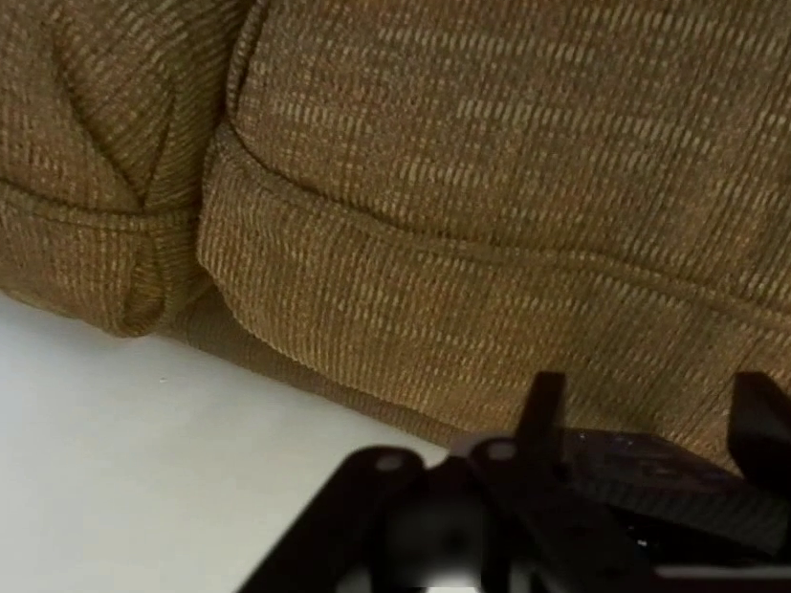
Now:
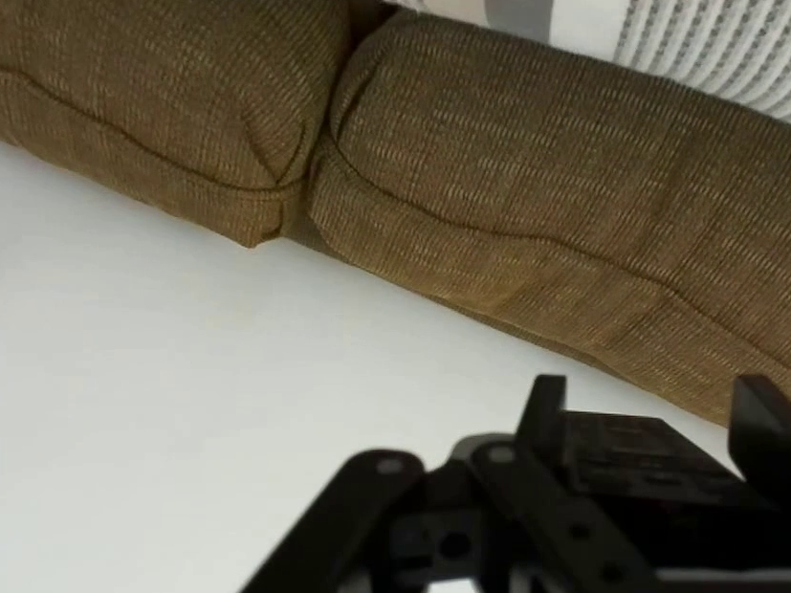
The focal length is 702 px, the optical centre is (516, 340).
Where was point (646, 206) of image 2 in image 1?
[768, 165]
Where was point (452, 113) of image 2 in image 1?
[410, 29]
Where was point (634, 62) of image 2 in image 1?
out of view
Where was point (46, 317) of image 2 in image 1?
out of view
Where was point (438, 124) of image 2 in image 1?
[387, 52]
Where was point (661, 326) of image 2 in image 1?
out of view
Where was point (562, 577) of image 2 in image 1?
on the gripper
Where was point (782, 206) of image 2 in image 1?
out of view
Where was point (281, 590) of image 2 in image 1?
on the gripper
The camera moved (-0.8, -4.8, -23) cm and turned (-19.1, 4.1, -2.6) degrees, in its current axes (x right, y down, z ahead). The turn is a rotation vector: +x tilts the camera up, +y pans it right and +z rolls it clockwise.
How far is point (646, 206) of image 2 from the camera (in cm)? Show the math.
In image 1: (768, 165)
Lens distortion: small
Without the rotation = (768, 165) rotated by (19.1, -4.1, 2.6) degrees = (760, -96)
Parallax in y = -96 - 206 = -302 px
Pixels from centre = -96 - 340 = -436 px
Depth = (focal length * move down - pixels from centre * move ahead) / parallax = (702 * (-4.8) - (-436) * (-23)) / (-302) = (-3369.6 - 10028) / (-302) = -13397.6 / (-302) = 44.4 cm
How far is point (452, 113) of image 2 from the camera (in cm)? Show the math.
In image 1: (410, 29)
Lens distortion: small
Without the rotation = (410, 29) rotated by (19.1, -4.1, 2.6) degrees = (348, -331)
Parallax in y = -331 - 113 = -444 px
Pixels from centre = -331 - 340 = -671 px
Depth = (focal length * move down - pixels from centre * move ahead) / parallax = (702 * (-4.8) - (-671) * (-23)) / (-444) = (-3369.6 - 15433) / (-444) = -18802.6 / (-444) = 42.3 cm
